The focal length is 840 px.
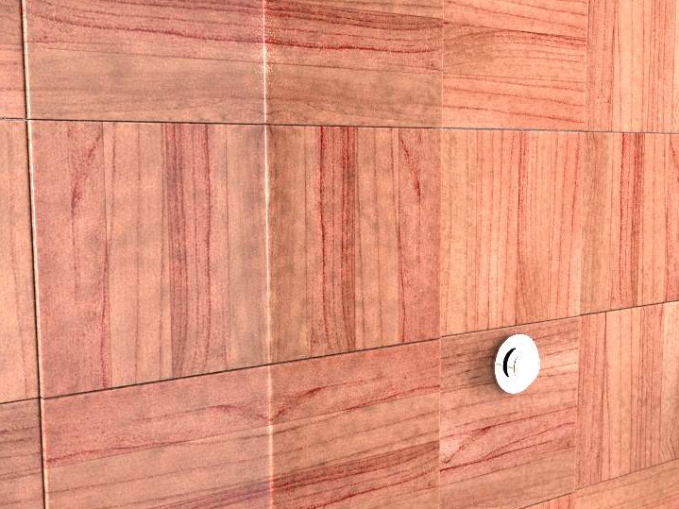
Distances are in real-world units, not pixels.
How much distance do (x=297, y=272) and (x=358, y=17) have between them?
1.05 feet

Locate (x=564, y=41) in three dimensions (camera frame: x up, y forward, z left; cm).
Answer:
(17, 66, -18)

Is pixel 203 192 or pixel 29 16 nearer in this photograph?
pixel 29 16

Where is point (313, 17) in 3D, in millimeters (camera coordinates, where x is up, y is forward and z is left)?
(275, 972, 31)

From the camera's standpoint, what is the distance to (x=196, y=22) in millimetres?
1021

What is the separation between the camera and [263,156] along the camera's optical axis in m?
1.09

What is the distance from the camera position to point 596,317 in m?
0.65

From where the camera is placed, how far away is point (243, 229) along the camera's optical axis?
1.08 metres

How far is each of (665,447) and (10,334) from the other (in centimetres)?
70

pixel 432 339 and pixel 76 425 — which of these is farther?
pixel 76 425

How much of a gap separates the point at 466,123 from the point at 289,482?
1.85 feet

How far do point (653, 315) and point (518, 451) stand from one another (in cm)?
19

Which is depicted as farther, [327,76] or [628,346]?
[327,76]

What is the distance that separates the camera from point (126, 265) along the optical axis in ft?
3.28

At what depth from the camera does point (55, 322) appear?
0.96m

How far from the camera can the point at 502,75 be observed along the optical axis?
0.72 m

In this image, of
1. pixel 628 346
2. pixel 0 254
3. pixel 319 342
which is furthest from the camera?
pixel 319 342

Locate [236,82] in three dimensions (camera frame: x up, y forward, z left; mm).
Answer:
(217, 1057, 130)

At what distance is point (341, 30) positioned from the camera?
0.92 metres

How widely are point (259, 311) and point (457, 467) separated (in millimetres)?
394

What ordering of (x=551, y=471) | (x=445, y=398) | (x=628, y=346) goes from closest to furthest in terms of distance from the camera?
(x=628, y=346) → (x=551, y=471) → (x=445, y=398)

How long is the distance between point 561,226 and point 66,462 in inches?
25.4

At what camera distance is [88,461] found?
1.00 m
